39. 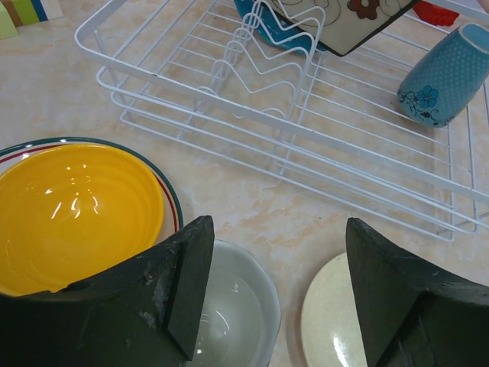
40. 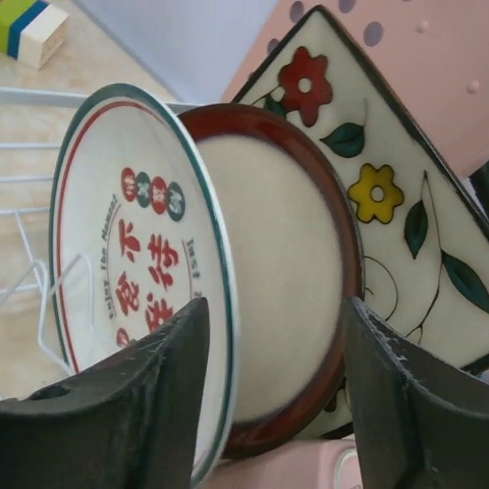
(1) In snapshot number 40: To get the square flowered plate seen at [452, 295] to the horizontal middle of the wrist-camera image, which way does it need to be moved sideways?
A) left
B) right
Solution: A
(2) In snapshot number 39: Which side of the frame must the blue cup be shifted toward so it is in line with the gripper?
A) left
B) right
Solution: A
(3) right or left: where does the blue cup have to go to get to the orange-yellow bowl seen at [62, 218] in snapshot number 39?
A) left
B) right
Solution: A
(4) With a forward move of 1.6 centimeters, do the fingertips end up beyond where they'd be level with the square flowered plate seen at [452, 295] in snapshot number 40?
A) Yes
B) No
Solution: B
